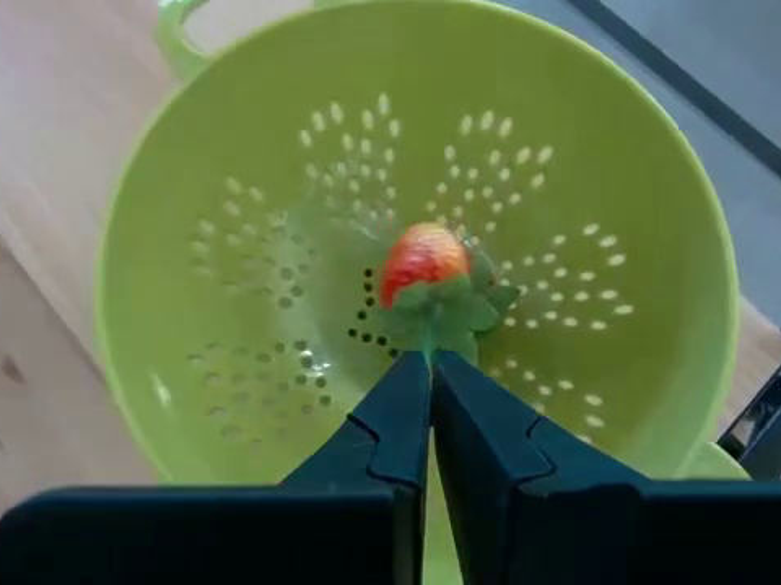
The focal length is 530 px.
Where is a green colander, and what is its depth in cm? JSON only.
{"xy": [409, 195], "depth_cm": 18.4}
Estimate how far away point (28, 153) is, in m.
0.205
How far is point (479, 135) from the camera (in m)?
0.173
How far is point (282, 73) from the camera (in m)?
0.150
